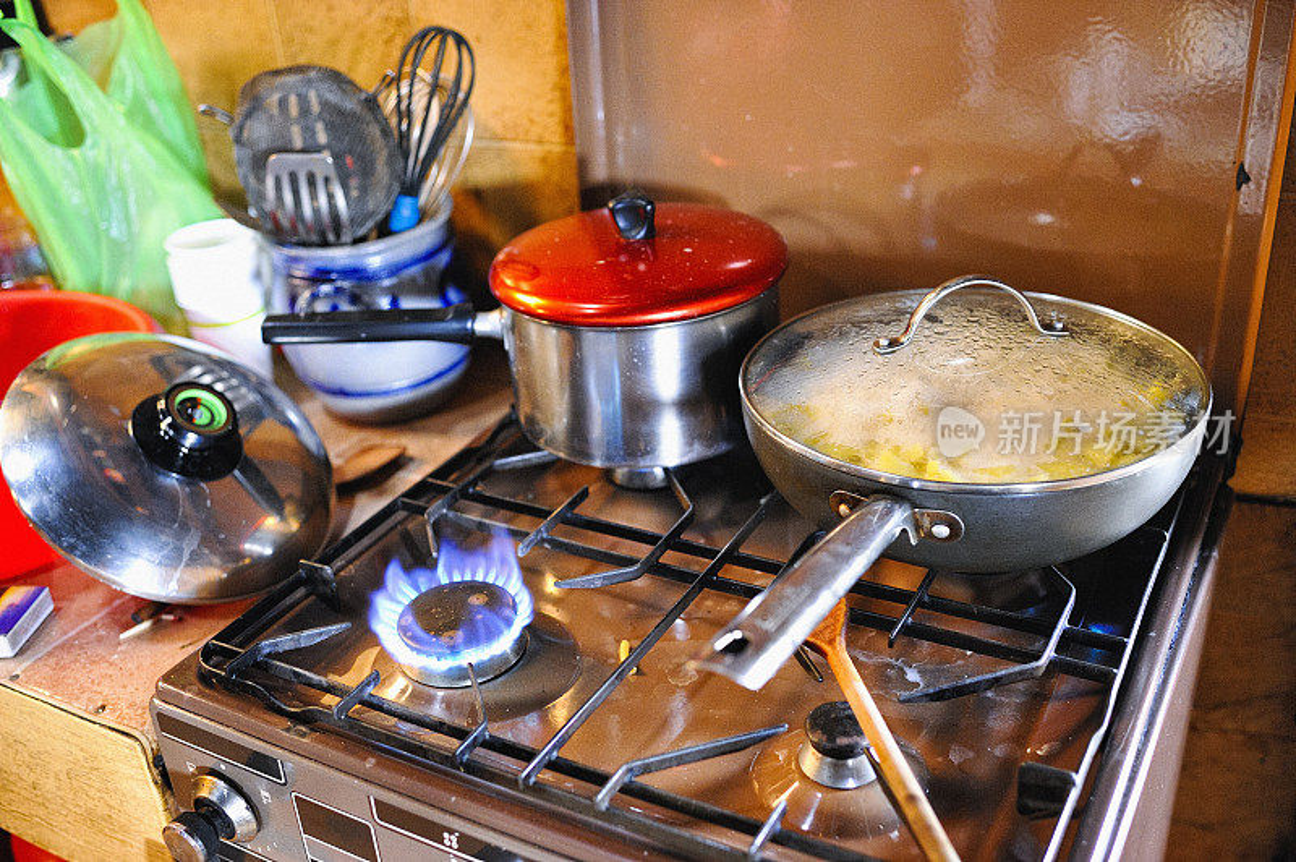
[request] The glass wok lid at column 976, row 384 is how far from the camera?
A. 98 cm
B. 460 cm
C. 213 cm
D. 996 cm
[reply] A. 98 cm
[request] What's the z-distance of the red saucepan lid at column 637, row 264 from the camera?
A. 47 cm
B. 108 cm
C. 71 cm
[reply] B. 108 cm
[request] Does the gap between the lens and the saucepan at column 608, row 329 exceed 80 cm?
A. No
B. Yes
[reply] B. Yes
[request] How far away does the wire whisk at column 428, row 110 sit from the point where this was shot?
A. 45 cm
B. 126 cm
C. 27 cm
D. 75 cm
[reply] B. 126 cm
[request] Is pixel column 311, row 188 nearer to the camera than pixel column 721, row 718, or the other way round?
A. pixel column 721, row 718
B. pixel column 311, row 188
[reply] A. pixel column 721, row 718
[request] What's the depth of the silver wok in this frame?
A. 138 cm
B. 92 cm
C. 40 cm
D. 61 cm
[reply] B. 92 cm
